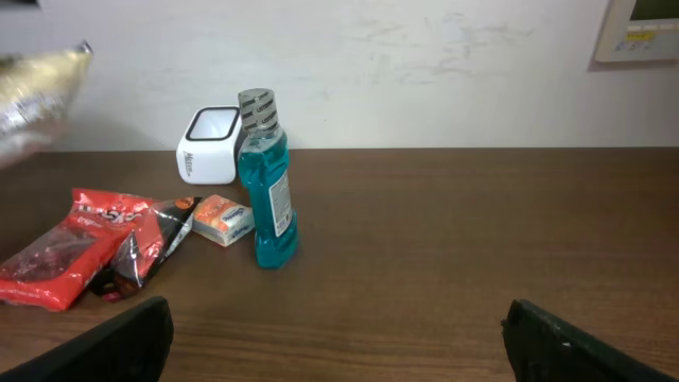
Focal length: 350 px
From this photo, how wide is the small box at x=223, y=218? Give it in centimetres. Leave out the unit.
6.6

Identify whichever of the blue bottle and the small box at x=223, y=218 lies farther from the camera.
small box

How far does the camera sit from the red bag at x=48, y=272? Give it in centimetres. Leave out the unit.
33.1

